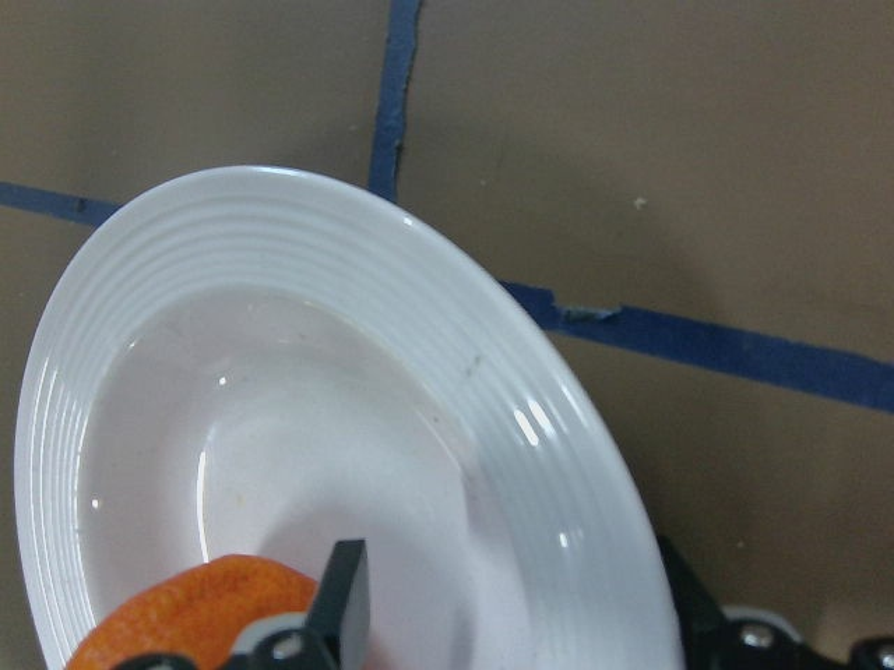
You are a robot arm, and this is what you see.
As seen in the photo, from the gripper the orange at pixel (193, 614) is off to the left.
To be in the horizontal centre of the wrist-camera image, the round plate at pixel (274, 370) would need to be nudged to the right.
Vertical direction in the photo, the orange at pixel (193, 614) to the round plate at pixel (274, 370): up.
